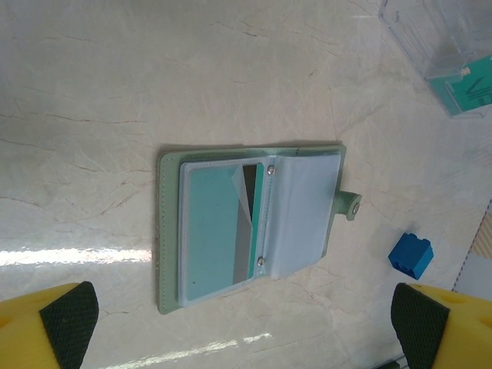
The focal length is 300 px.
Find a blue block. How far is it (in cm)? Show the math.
Location: (411, 255)
Endpoints: (400, 271), (422, 239)
Span in the image = √((422 - 400)² + (271 - 239)²) = 39 px
Physical span ≈ 4.7 cm
Distance from the camera = focal length · physical span / span in the image = 300 · 4.7 / 39 = 36.2 cm
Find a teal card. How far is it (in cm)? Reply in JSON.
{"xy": [209, 231], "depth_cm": 18.6}
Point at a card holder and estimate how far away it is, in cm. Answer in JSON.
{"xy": [165, 231], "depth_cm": 17.4}
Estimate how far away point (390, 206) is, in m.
0.333
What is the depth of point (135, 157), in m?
0.157
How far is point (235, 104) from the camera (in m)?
0.182
